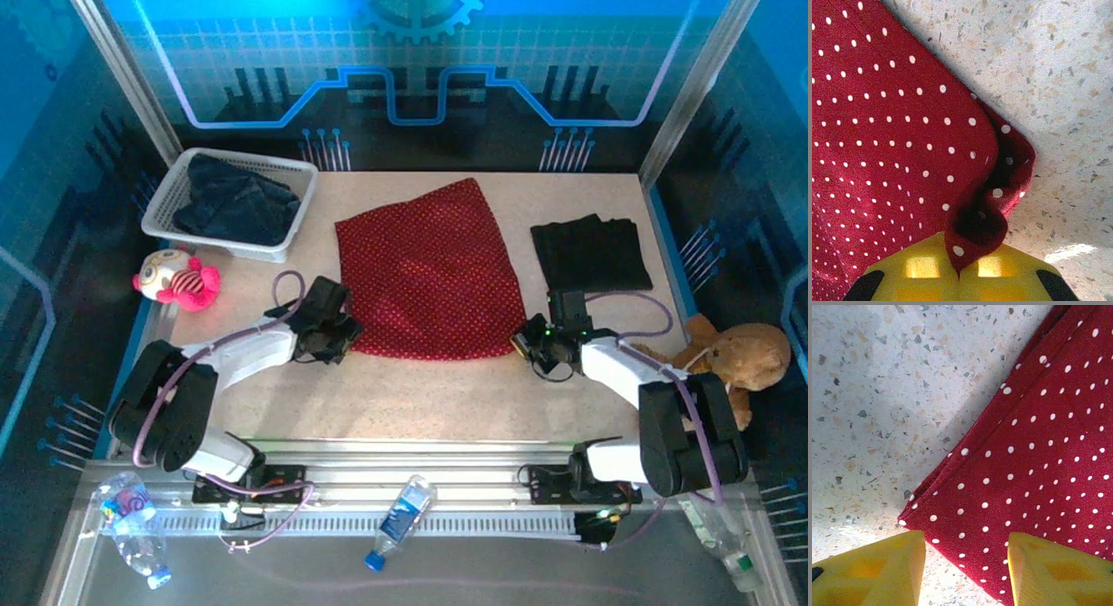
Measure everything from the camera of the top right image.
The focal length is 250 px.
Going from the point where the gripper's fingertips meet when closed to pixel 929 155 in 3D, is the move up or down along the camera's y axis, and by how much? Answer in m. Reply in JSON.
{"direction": "up", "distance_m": 0.034}

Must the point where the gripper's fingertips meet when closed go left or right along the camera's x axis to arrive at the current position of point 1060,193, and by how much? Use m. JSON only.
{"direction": "right", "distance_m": 0.034}

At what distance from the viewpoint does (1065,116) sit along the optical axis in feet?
0.244

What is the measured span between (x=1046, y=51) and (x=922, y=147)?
0.186 ft

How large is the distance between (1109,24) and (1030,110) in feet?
0.097

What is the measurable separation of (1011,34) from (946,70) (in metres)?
0.025

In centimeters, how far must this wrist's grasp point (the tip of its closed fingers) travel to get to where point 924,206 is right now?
2.6

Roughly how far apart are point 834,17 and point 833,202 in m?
0.107

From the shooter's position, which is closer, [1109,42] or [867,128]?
[1109,42]

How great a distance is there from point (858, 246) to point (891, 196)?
6.4 centimetres

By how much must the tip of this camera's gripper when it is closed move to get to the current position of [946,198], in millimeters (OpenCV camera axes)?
(-5, -16, 8)

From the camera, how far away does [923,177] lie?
105 mm

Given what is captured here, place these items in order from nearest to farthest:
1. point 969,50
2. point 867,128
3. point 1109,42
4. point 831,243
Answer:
point 1109,42 → point 969,50 → point 867,128 → point 831,243

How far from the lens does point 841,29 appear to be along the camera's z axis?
102 millimetres

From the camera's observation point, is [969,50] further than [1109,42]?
Yes

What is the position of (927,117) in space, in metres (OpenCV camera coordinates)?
(-0.014, -0.012, 0.094)

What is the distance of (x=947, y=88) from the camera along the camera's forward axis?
87mm

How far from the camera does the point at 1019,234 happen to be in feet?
0.325

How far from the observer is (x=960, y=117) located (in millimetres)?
87

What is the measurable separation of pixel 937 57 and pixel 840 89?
0.175 ft

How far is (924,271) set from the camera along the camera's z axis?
71 mm

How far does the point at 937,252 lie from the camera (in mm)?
73

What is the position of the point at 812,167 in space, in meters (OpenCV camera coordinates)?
(-0.094, 0.011, 0.150)

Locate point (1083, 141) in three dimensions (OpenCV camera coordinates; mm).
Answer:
(36, -3, 74)

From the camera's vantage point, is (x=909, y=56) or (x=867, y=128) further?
(x=867, y=128)

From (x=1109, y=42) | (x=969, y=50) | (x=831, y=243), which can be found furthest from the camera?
(x=831, y=243)

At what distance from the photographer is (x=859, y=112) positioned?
0.370 ft
